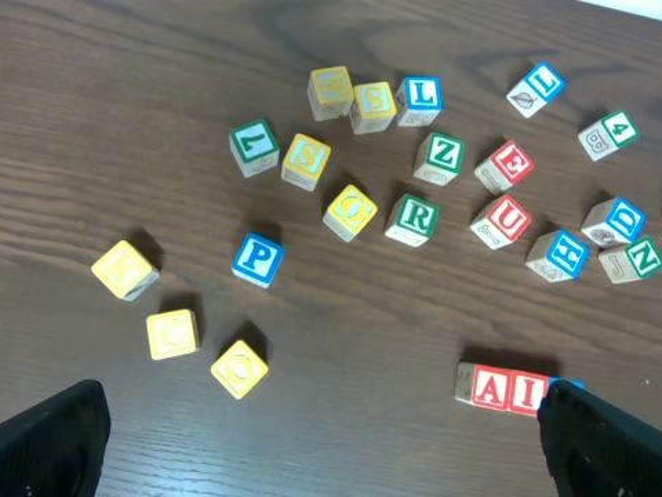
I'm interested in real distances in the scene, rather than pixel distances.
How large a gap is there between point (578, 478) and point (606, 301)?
0.371m

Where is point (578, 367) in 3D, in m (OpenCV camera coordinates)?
(0.210, 0.101, 0.383)

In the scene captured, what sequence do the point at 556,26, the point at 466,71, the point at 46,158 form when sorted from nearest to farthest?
the point at 46,158 → the point at 466,71 → the point at 556,26

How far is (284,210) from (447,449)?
22.9 cm

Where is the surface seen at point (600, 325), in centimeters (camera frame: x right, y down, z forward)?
(23.5, 6.7, 39.4)

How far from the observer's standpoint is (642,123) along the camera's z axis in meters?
0.444

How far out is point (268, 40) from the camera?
0.395 metres

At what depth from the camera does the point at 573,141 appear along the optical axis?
16.78 inches

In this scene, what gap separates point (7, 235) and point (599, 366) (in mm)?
489

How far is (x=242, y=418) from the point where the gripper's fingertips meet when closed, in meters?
0.261

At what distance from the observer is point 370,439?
0.343m

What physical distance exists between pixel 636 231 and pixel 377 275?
0.737 feet

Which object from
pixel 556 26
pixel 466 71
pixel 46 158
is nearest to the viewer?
pixel 46 158

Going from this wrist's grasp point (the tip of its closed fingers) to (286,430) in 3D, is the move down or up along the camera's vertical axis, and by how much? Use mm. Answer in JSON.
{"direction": "down", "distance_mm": 102}

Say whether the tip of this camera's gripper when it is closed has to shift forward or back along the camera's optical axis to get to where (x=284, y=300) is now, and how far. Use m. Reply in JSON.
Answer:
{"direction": "forward", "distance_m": 0.258}

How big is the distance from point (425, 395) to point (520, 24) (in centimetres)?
36.6

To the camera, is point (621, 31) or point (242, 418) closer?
point (242, 418)

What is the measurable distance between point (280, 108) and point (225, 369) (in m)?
0.220

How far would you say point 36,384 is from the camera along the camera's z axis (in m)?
0.312

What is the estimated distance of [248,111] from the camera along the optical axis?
1.245 ft

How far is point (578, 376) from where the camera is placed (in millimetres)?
381

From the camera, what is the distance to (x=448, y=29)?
16.86 inches

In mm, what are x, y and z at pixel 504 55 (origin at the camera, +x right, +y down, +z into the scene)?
(166, -185, 433)

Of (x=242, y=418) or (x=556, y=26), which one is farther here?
(x=556, y=26)

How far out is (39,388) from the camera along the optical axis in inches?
12.28

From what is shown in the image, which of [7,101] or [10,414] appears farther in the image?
[7,101]

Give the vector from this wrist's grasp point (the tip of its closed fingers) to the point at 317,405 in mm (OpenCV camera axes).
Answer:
(-7, 86, 247)
